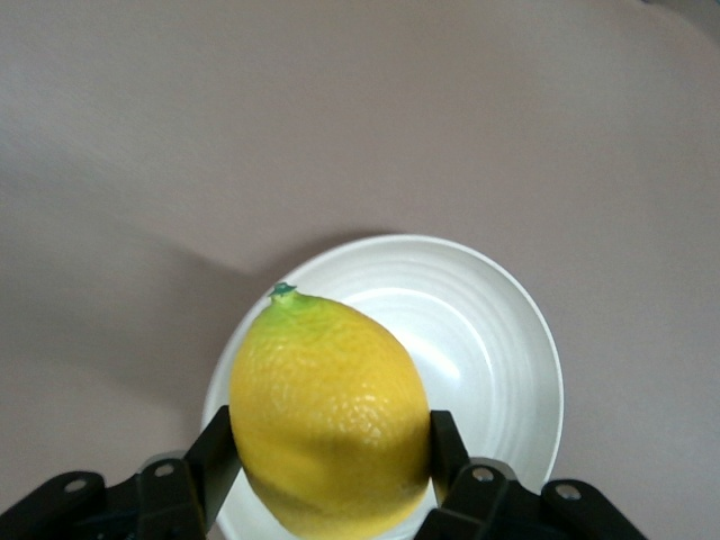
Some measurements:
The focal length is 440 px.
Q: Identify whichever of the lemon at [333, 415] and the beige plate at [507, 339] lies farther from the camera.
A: The beige plate
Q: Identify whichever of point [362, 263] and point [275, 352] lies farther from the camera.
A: Point [362, 263]
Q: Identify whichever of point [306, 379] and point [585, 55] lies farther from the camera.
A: Point [585, 55]
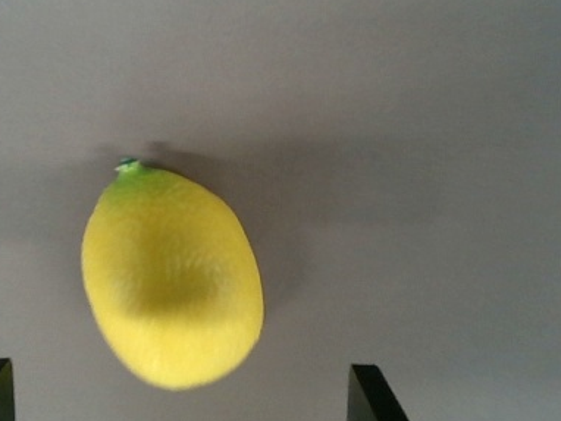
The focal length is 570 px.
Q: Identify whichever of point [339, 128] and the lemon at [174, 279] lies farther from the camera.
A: Point [339, 128]
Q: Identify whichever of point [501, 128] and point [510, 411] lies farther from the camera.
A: Point [510, 411]
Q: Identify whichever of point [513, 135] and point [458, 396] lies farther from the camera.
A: Point [458, 396]
